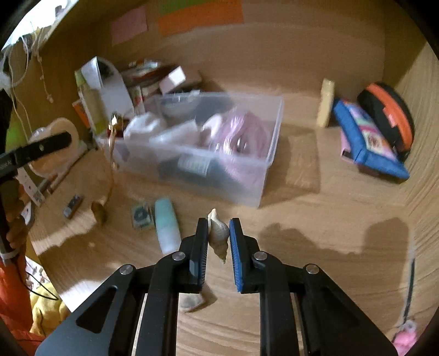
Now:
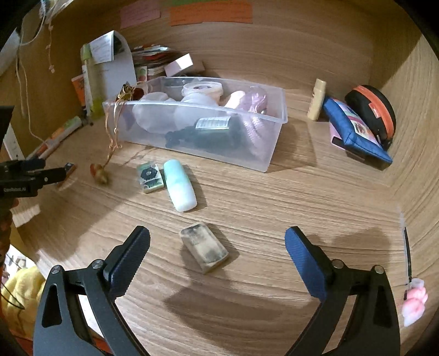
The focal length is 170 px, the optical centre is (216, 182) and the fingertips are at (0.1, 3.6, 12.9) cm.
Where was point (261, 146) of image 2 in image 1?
[249, 185]
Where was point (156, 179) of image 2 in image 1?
[146, 222]
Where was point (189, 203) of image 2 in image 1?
[173, 248]
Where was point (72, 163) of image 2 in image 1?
[79, 196]
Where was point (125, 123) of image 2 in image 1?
[120, 155]
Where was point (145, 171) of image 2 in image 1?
[137, 212]
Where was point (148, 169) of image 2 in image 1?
[140, 210]
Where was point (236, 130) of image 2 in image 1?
[218, 173]
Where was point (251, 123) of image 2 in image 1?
[232, 166]
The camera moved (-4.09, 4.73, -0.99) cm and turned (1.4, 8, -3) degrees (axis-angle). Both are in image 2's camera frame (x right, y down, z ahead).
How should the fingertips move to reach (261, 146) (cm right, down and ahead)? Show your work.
Match in image 1: (249, 185)
Lens distortion: small
With the camera's turn undone = (249, 185) rotated by (-1.4, -8, 3) degrees = (225, 190)
Disparity in y = 190 − 146 = 44 px
Pixels from centre = 190 − 182 = 8 px
Depth = (focal length × move down − pixels from centre × move ahead) ÷ disparity = (170 × 4.73 − 8 × (-0.99)) ÷ 44 = (804.1 − (-7.92)) ÷ 44 = 812.02 ÷ 44 = 18.5 cm
Right of the camera ≈ 5.1 cm
Down from the camera ≈ -4.0 cm
Offset = (right, down, depth) − fingertips = (5.1, -4.0, 18.5) − (0.1, 3.6, 12.9) = (5.0, -7.6, 5.6) cm
Between the fingers? no
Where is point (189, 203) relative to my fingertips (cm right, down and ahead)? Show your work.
Match in image 1: (173, 248)
Lens distortion: too large to triangulate
Estimated depth ≈ 15.5 cm
Right of the camera = (x − centre x) × depth ÷ focal length = (189 − 216) × 15.5 ÷ 170 = -2.5 cm
Down from the camera = (y − centre y) × depth ÷ focal length = (203 − 182) × 15.5 ÷ 170 = 1.9 cm
Offset = (right, down, depth) − fingertips = (-2.5, 1.9, 15.5) − (0.1, 3.6, 12.9) = (-2.6, -1.7, 2.6) cm
Between the fingers? no
